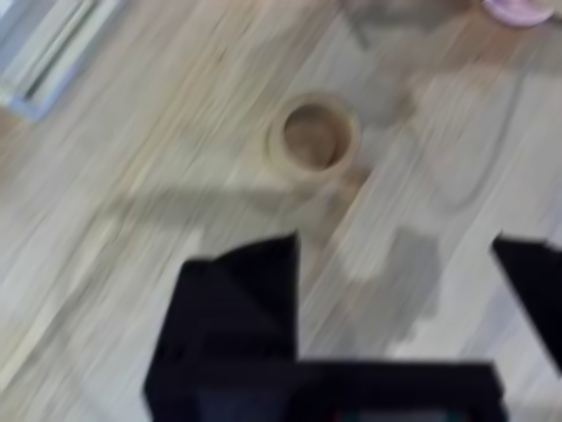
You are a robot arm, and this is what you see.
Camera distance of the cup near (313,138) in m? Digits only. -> 0.325
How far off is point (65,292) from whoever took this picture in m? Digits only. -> 0.314
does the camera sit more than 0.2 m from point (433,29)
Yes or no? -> Yes
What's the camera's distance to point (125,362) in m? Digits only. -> 0.315
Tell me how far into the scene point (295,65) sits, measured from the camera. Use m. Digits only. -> 0.335
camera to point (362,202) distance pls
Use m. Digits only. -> 0.333
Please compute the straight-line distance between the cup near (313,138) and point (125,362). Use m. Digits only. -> 0.215
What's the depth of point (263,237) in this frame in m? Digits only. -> 0.326
